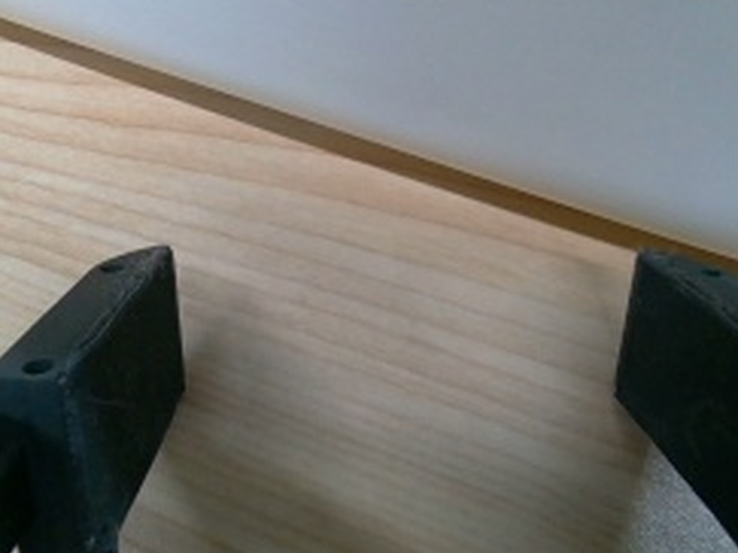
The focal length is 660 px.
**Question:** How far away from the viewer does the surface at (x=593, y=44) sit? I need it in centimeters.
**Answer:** 9.5 centimeters

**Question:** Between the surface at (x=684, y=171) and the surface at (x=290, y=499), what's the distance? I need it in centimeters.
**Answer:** 7.7 centimeters

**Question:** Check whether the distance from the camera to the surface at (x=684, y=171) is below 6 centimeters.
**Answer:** No

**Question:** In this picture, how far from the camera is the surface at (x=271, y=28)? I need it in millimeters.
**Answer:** 105 millimeters

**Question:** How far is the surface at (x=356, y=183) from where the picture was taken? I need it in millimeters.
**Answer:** 123 millimeters

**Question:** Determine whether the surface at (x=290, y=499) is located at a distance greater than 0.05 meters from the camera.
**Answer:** Yes

